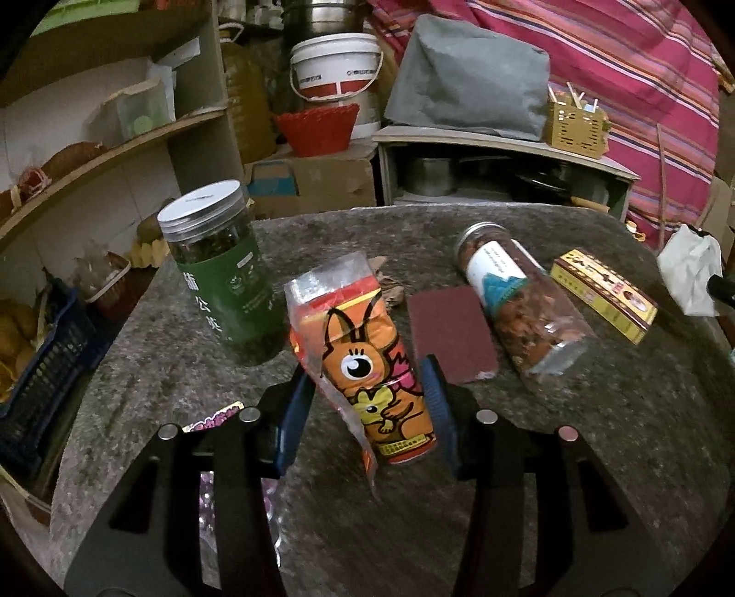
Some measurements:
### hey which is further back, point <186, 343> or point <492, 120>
point <492, 120>

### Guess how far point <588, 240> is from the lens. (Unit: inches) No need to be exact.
11

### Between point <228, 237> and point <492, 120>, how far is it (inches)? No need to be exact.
30

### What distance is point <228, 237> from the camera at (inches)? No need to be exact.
6

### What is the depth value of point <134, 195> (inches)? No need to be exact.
21

